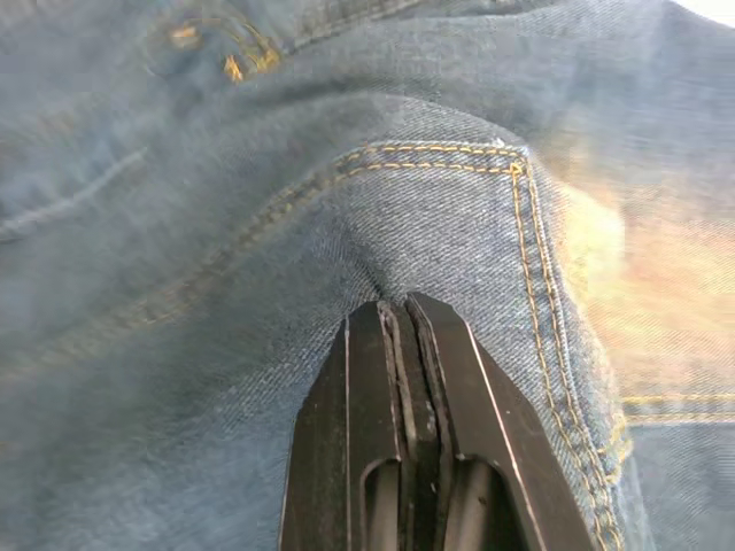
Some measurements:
For this image, determine the depth of the spot at (513, 269). (Unit: inches) Just the number.

4.1

So how far is the spot at (129, 341) from the spot at (433, 308) in inches? Just the number.

3.6

Let me check the distance from the spot at (51, 481) to the spot at (513, 269). (Unit: inches) Just the number.

4.6

What is the depth value of the spot at (415, 155) in inches? Just the number.

4.3

